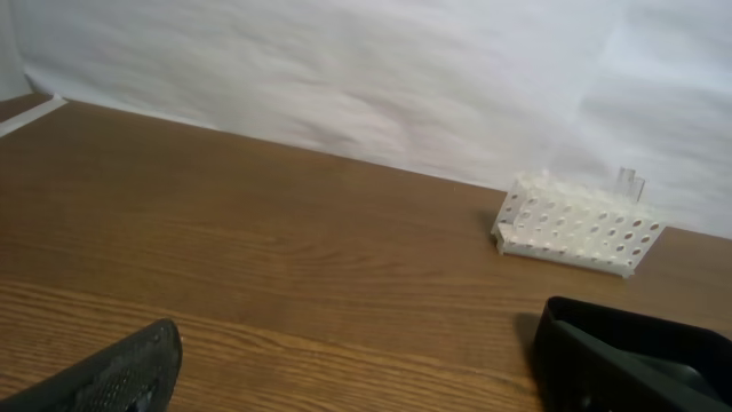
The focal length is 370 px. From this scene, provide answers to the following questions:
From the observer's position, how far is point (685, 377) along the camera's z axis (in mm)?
343

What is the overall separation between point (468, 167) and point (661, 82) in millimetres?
298

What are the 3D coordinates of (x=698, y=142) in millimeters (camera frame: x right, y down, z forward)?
(534, -101, 577)

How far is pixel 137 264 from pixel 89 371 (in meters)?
0.311

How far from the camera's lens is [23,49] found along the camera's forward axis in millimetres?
594

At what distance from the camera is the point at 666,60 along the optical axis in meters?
0.525

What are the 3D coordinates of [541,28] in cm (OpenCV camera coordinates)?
(25.9, -25.2, 51.8)

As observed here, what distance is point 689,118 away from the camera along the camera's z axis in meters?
0.561

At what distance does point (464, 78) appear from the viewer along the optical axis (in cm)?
55.9

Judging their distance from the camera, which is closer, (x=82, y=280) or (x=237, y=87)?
(x=82, y=280)

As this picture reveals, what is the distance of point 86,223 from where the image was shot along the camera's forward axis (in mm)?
374

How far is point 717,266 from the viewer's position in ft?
1.815

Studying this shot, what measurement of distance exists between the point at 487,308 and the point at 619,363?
0.324m

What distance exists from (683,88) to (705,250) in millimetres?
262

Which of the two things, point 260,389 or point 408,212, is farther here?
point 408,212

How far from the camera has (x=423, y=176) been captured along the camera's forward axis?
63.2 cm
